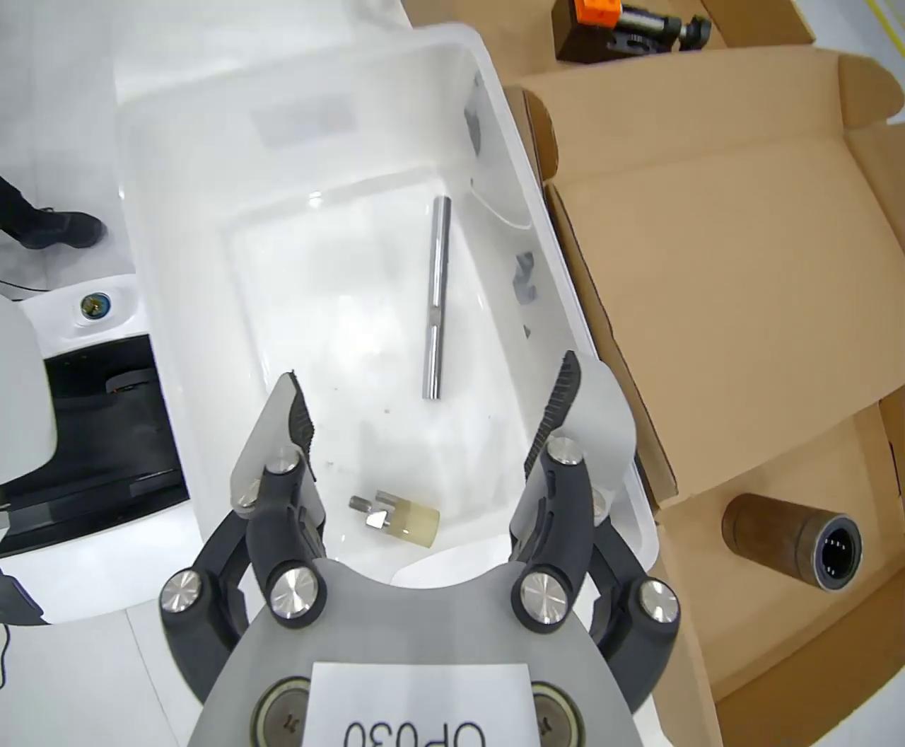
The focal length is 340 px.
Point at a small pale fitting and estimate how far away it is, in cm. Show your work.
Location: (394, 517)
Endpoints: (350, 500), (437, 531)
Span in the image = √((437 − 350)² + (531 − 500)²) = 92 px
Real span ≈ 6.1 cm
Distance from the camera = focal length × real span ÷ span in the image = 340 × 6.1 ÷ 92 = 22.5 cm
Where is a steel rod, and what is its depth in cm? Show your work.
Location: (435, 296)
Endpoints: (431, 399), (442, 196)
Span in the image = √((442 − 431)² + (399 − 196)²) = 203 px
Real span ≈ 15.0 cm
Distance from the camera = focal length × real span ÷ span in the image = 340 × 15.0 ÷ 203 = 25.1 cm
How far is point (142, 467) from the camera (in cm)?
57.1
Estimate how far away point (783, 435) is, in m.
0.195
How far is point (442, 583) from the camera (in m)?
0.232
